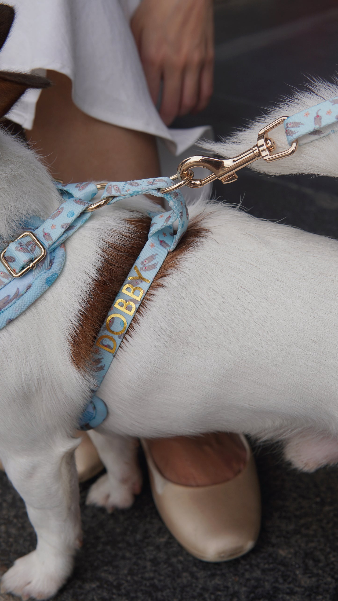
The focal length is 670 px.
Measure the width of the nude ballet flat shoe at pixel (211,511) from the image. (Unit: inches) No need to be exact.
3 inches
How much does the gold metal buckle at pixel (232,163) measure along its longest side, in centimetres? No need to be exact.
8 centimetres
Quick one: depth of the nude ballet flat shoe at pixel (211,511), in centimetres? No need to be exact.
48 centimetres
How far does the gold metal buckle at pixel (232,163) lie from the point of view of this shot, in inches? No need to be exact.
15 inches
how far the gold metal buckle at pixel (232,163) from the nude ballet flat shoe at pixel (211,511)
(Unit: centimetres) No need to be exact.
25 centimetres
